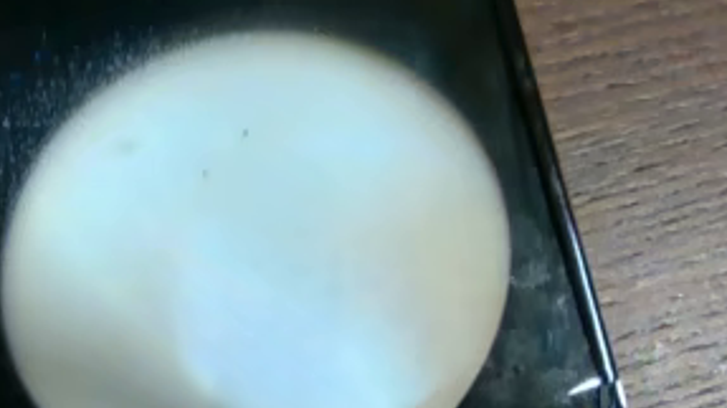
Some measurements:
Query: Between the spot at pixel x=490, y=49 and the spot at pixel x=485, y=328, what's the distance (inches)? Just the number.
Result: 1.2
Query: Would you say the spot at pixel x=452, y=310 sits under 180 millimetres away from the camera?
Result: Yes.
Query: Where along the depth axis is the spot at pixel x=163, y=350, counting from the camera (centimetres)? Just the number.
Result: 8.8
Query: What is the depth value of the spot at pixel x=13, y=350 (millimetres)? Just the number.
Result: 84
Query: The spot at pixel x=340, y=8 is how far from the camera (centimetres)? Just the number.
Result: 8.4
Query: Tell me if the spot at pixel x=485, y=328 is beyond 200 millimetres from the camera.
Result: No.
